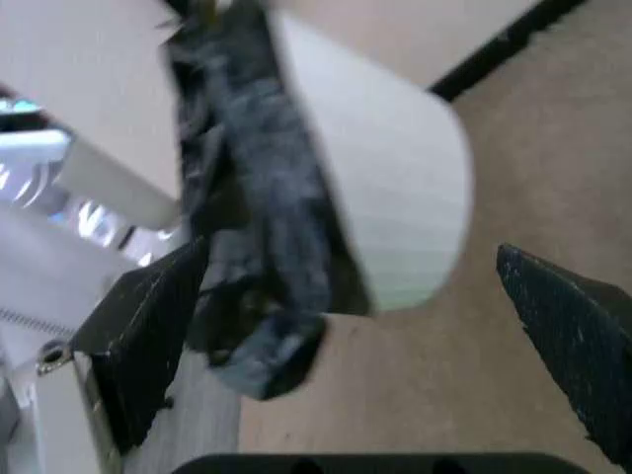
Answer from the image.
depth check: the spot at pixel (438, 302) beyond the spot at pixel (36, 304)? Return JSON.

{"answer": false}

Tell me the distance from the viewpoint to the spot at pixel (335, 23). In inches, please. Return JSON.

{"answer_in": 22.0}

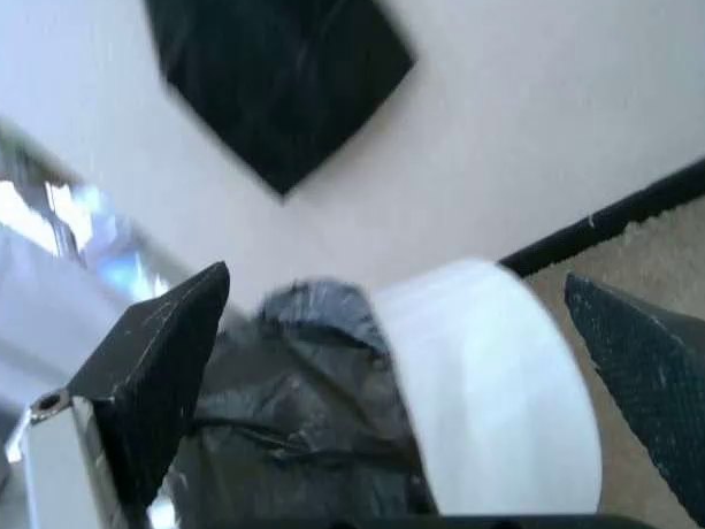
depth check: the spot at pixel (53, 294) beyond the spot at pixel (618, 18)? Return JSON.

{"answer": true}

Tell me the distance from the viewpoint to the spot at pixel (675, 44). In inches, please. Return JSON.

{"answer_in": 17.7}

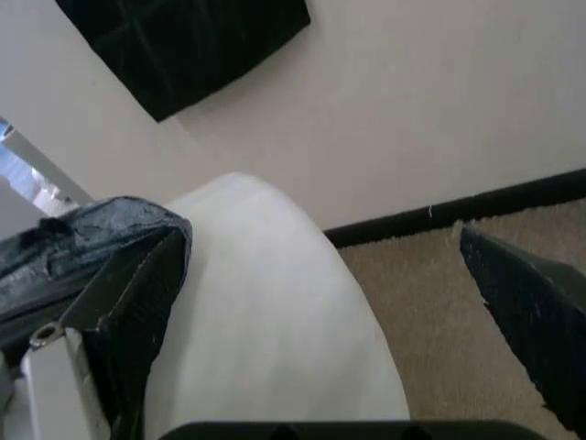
depth check: the spot at pixel (260, 83) beyond the spot at pixel (98, 170)? Return JSON.

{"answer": false}

Tell me the distance from the viewpoint to the spot at pixel (131, 30). In inches, please. Return JSON.

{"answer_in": 16.1}

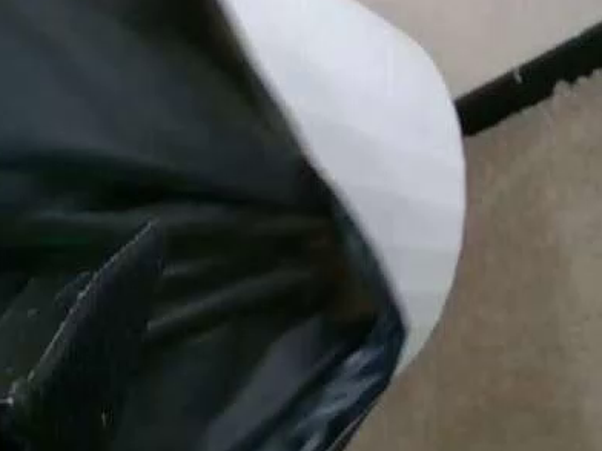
depth check: the spot at pixel (510, 255) beyond the spot at pixel (565, 344)? Return JSON.

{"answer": true}

Tell me the distance from the viewpoint to the spot at pixel (549, 63). In inches, please. Return JSON.

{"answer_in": 24.3}

